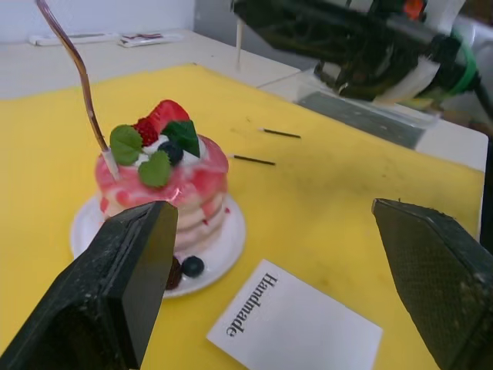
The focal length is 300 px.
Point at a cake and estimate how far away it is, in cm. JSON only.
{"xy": [168, 163], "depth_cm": 16.5}
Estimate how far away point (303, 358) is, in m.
0.16
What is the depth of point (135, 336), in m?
0.06
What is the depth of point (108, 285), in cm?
5.6
